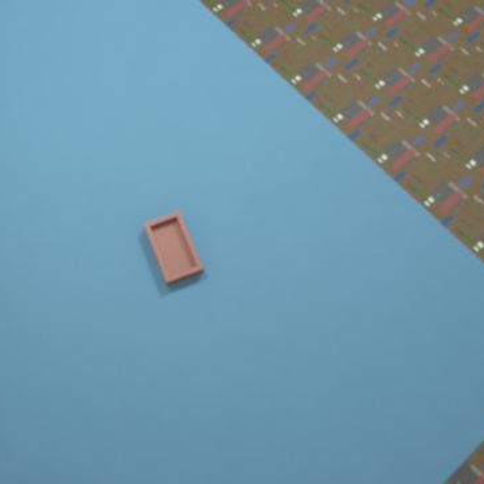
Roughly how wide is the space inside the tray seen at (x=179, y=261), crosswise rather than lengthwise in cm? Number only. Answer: 3.6
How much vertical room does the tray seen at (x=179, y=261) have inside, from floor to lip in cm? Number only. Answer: 0.8
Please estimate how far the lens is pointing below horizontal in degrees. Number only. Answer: 69
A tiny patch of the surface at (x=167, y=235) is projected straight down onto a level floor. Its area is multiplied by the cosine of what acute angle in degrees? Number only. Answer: 0
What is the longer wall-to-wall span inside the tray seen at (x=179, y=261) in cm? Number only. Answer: 7.2
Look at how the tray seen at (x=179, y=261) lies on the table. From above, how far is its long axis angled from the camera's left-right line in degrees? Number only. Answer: 67
